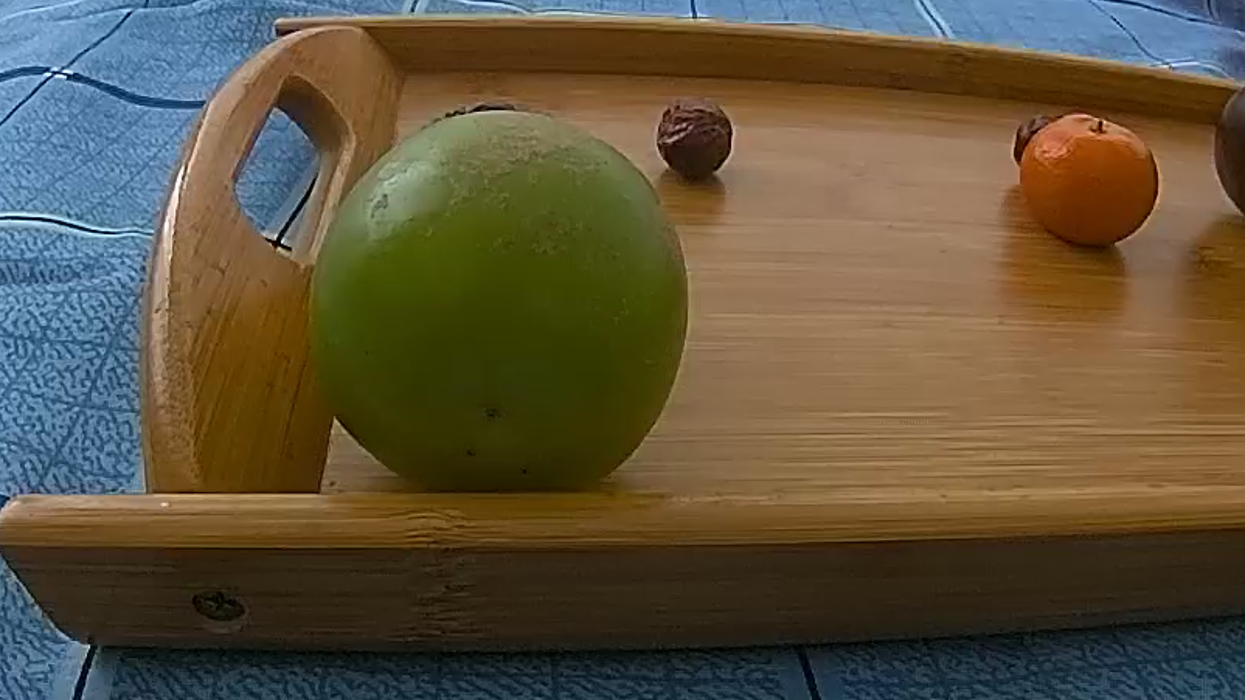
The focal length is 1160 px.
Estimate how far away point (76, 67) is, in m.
0.362
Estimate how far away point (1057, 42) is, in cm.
46.8
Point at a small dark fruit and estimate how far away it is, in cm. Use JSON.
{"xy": [693, 140], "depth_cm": 29.0}
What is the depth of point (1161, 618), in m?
0.175
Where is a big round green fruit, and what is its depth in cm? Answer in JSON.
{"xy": [497, 303], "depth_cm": 15.5}
